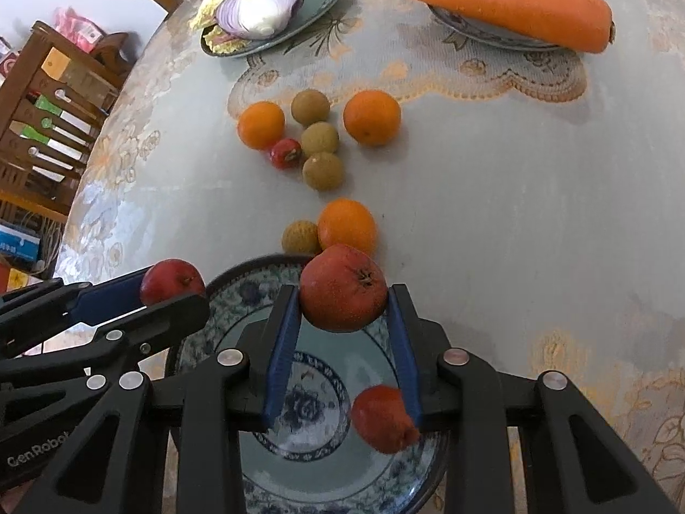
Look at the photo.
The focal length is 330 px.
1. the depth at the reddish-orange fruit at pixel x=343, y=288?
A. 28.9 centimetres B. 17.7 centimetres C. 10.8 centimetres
C
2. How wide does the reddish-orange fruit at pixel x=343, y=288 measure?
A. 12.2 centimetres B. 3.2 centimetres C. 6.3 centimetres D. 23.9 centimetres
B
